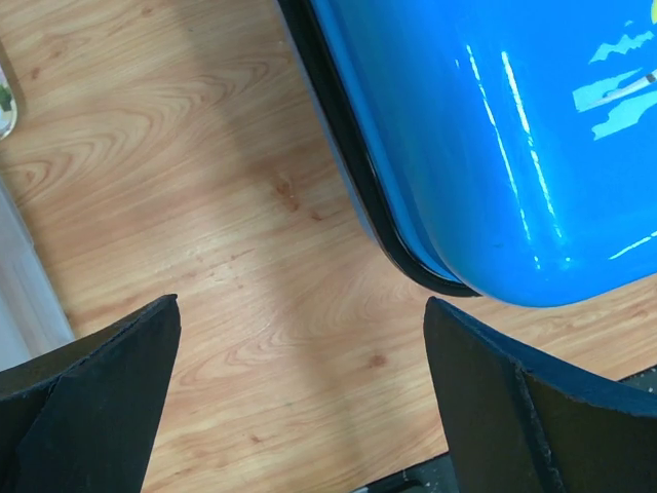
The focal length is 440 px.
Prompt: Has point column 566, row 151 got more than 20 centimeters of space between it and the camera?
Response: no

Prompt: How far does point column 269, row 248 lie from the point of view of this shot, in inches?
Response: 14.6

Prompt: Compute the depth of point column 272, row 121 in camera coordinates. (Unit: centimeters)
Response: 35.5

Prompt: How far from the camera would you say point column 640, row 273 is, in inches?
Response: 7.6

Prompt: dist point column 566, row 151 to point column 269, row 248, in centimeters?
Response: 25.0

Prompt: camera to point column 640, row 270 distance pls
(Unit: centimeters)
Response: 19.1

